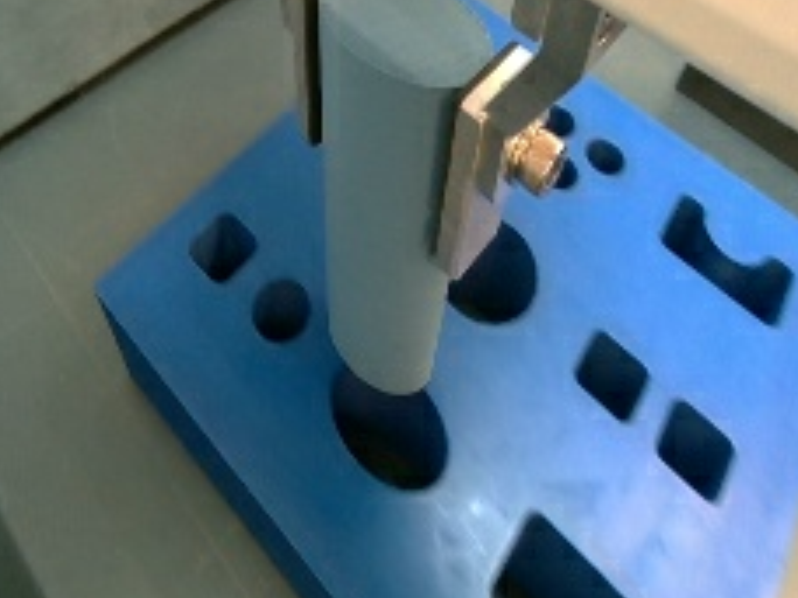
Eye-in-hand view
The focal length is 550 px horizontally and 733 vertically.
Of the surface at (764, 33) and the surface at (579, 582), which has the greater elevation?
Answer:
The surface at (764, 33)
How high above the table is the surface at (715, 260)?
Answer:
Around 43 mm
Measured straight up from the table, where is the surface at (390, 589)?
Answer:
Around 49 mm
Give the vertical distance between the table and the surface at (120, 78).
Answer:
Around 0 mm
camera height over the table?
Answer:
Around 222 mm
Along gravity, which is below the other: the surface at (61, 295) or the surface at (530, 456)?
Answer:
The surface at (61, 295)
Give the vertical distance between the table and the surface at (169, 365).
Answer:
Around 49 mm
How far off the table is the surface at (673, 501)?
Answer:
Around 49 mm
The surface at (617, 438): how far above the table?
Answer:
Around 49 mm
